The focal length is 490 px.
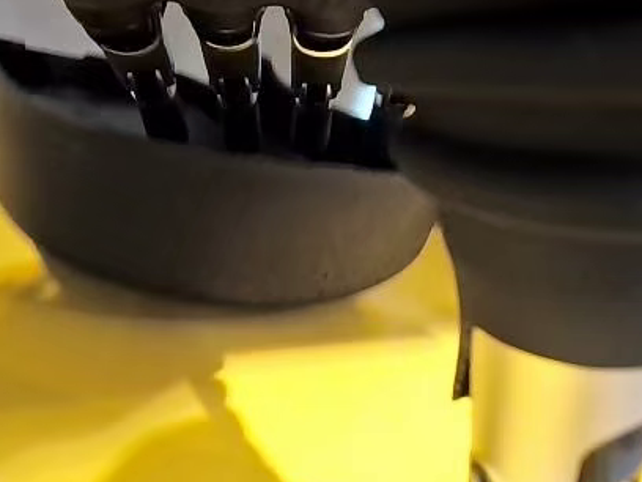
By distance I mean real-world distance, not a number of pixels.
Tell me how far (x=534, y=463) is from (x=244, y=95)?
5.58 inches

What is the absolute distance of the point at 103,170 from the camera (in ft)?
0.419

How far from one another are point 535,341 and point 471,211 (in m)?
0.020

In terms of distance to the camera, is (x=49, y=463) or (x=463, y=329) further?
(x=49, y=463)

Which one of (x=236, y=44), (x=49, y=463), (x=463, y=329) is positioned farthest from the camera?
(x=236, y=44)

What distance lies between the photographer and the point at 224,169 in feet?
0.421

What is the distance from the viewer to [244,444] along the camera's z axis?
0.139m

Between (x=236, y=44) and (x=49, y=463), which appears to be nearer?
(x=49, y=463)

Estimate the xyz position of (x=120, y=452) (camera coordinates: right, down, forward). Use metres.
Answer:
(-0.056, 0.059, 0.129)

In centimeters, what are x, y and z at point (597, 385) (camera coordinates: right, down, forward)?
(3.6, 1.9, 6.8)

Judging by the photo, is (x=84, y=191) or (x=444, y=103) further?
(x=84, y=191)

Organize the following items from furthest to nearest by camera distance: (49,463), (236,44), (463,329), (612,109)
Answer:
(236,44)
(49,463)
(463,329)
(612,109)

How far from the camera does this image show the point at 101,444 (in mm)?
127

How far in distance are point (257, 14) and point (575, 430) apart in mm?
125

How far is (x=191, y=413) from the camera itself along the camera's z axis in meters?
0.147

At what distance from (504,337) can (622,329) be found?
0.043ft

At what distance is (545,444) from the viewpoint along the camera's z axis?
2.90 inches

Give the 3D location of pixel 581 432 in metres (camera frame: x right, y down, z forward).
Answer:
(0.036, 0.027, 0.072)

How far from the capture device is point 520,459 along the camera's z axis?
0.076 meters

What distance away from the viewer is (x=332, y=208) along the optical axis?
146 mm

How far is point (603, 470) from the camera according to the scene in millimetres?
75

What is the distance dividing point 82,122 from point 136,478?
0.304ft

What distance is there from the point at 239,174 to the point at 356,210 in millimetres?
39
